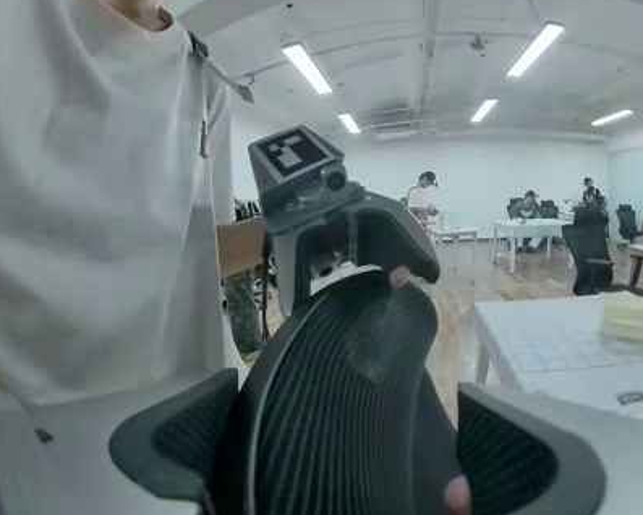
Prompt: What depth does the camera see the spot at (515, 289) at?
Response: 2.55 m

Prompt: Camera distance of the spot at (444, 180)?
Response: 5.19 m

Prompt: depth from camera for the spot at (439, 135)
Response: 5.06 m

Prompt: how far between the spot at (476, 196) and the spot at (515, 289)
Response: 3.27 m

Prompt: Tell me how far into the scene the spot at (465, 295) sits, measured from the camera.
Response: 2.68 m

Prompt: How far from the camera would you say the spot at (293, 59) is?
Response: 2.18 m

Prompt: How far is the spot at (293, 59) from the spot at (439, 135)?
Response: 4.30 m

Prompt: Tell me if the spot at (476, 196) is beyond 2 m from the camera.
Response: yes

